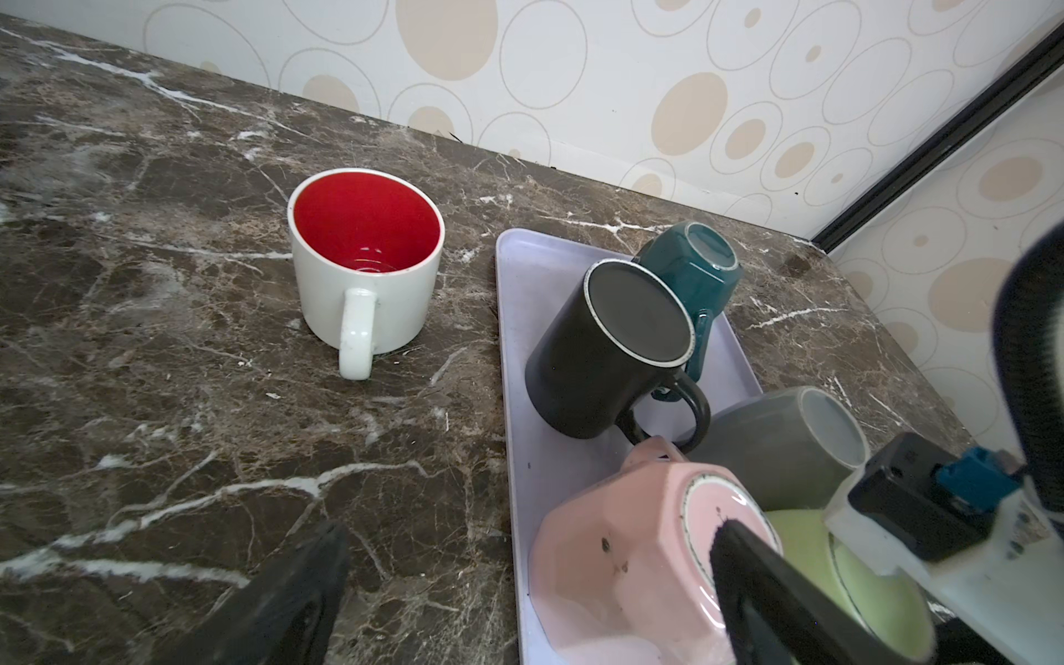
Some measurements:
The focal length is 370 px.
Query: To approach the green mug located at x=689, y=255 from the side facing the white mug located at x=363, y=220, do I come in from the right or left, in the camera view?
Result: left
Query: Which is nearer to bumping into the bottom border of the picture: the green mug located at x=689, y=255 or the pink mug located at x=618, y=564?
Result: the pink mug
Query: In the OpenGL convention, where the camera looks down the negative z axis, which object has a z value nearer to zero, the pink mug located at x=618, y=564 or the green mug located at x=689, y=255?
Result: the pink mug
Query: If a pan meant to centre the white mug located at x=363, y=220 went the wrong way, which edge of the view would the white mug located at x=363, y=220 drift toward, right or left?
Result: left
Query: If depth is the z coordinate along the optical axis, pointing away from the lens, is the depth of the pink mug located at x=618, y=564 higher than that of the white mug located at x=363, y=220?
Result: no
